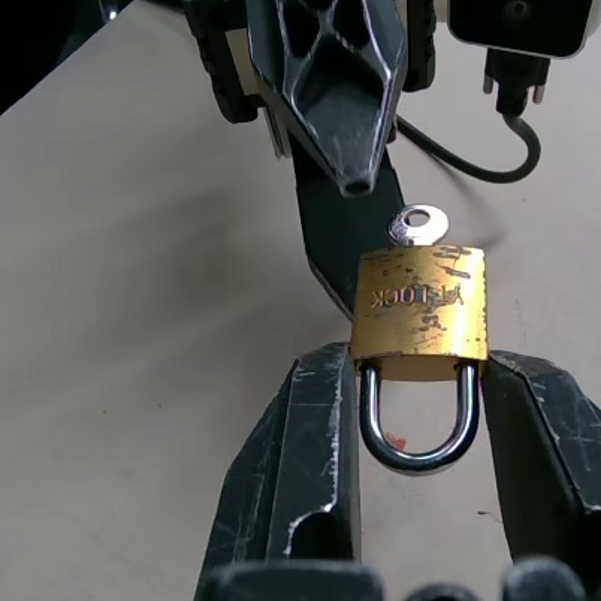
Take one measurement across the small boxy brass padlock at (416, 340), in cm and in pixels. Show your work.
Real size ≈ 2.4 cm
Opposite edges: (352, 340), (486, 340)
Size in pixels = 486 − 352 = 134 px
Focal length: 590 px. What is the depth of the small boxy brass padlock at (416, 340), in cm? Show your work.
Depth = focal length × real size / size in pixels = 590 × 2.4 / 134 = 10.6 cm
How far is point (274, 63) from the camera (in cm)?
10.1
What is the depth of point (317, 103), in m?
0.10
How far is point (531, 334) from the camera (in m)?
0.26
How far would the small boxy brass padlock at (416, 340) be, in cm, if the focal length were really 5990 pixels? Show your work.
Depth = focal length × real size / size in pixels = 5990 × 2.4 / 134 = 107.3 cm
